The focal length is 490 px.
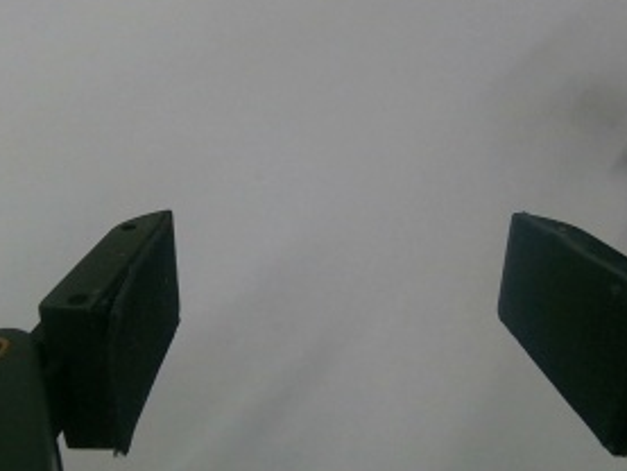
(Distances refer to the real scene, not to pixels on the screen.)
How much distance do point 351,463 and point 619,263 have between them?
11.7 centimetres

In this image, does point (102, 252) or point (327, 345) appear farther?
point (327, 345)

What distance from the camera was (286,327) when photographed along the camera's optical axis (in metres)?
0.189

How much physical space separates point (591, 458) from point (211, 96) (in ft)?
0.756

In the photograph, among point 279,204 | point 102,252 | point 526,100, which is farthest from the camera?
point 526,100

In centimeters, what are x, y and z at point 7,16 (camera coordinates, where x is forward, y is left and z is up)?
(26.7, 17.2, 12.3)

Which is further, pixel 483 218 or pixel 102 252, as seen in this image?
pixel 483 218

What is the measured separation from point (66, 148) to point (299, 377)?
0.486 ft

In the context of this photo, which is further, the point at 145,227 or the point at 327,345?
the point at 327,345

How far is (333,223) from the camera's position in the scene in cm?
22.2

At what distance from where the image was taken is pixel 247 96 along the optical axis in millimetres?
261

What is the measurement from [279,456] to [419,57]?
0.812 ft

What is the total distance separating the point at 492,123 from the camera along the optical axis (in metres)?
0.283

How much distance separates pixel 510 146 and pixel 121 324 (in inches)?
9.94

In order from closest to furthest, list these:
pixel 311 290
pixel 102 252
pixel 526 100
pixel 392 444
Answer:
1. pixel 102 252
2. pixel 392 444
3. pixel 311 290
4. pixel 526 100

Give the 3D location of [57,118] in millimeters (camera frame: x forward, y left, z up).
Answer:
(230, 123, 56)

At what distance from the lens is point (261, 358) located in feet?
0.592

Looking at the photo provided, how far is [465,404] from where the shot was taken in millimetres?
184

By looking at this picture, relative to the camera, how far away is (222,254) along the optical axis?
0.203m

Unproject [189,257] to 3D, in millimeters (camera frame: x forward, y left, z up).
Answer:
(199, 51, -9)

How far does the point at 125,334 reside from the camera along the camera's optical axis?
7.3cm

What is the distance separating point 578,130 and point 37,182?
290mm

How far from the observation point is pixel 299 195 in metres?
0.228
